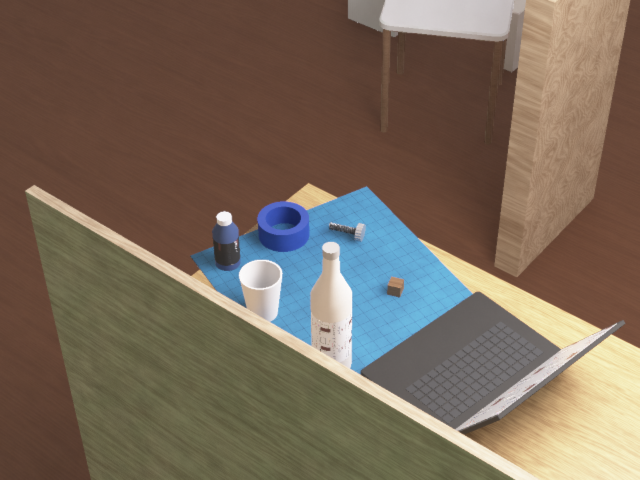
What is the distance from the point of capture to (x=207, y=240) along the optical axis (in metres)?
3.905

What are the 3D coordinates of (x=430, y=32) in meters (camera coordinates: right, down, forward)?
(0.372, -0.699, 4.008)

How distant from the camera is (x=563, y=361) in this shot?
2091 millimetres

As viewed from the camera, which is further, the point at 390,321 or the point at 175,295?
the point at 390,321

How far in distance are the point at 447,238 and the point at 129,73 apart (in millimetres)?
1517

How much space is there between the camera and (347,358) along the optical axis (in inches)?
88.67

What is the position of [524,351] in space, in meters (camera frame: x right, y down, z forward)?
(0.394, 0.215, 2.294)

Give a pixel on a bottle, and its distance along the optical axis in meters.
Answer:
(332, 309), 2.143 meters

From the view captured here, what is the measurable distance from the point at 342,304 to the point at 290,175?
6.697 feet

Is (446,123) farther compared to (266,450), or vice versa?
(446,123)

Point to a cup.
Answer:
(261, 287)

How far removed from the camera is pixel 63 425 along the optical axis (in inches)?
131.23

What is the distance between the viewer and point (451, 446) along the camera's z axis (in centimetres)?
159.8

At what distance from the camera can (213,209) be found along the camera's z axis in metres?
4.021

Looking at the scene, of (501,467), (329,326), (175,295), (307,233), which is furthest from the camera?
(307,233)

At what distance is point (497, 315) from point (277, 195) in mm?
1801

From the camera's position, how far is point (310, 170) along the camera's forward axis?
4172 millimetres

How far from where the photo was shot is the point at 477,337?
2.324 m

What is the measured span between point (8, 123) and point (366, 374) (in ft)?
8.427
